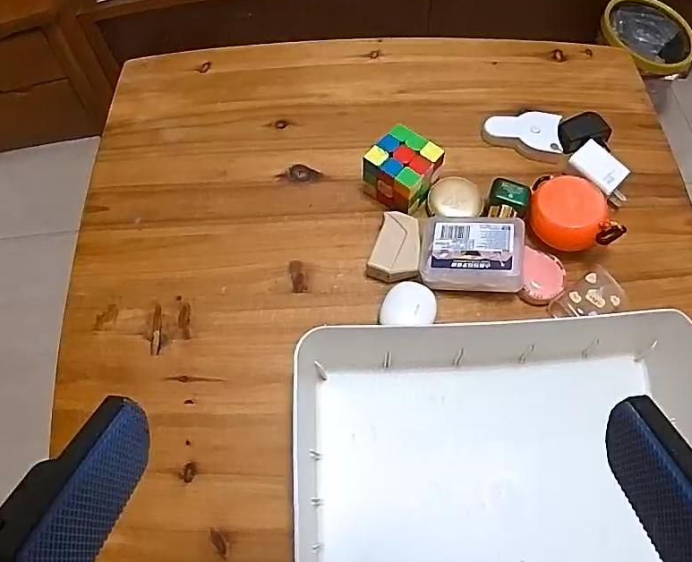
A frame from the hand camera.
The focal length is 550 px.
Please tell me the depth of the white plug adapter near (600,166) as seen from the camera.
Answer:
0.495 metres.
Which is the more faraway one, the beige angular block near (394,246) or the spot at (46,198)?
Answer:
The spot at (46,198).
What's the distance from my viewpoint to the spot at (7,398)?
Answer:
1.090 metres.
Along the viewing direction, how far away is the barcode label near (474,253)?
Answer:
0.446 metres.
distance camera the spot at (289,234)
Answer:
0.507 metres.
